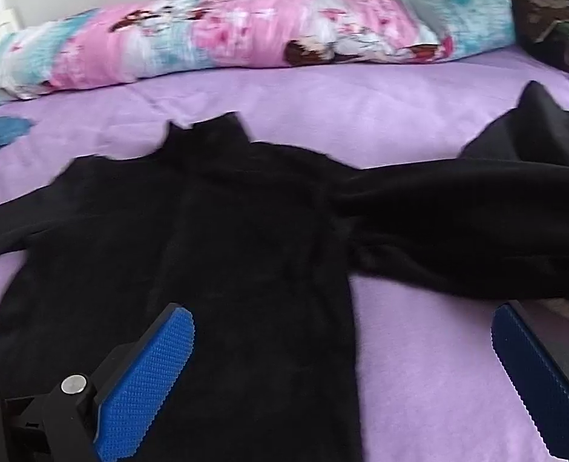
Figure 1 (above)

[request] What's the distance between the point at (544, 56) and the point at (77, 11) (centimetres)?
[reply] 187 cm
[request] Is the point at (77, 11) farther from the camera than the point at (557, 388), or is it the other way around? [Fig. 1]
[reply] the point at (77, 11)
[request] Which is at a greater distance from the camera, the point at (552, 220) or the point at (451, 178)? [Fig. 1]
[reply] the point at (451, 178)
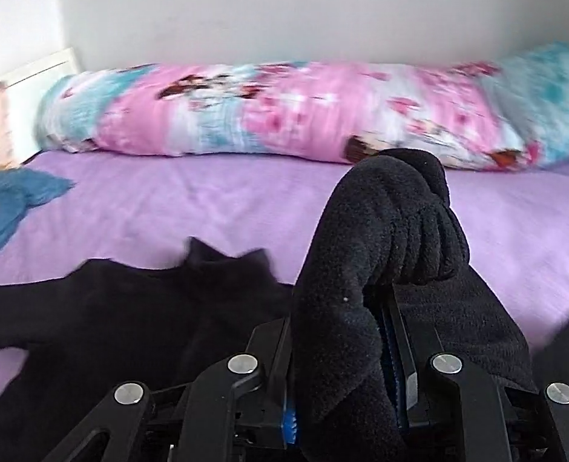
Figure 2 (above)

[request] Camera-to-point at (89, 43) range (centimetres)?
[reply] 137 cm
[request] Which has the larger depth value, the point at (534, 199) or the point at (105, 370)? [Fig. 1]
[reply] the point at (534, 199)
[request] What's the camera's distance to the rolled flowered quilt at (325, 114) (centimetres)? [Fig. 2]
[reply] 86 cm
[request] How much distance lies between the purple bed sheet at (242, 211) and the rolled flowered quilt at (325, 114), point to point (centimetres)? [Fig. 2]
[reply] 31 cm
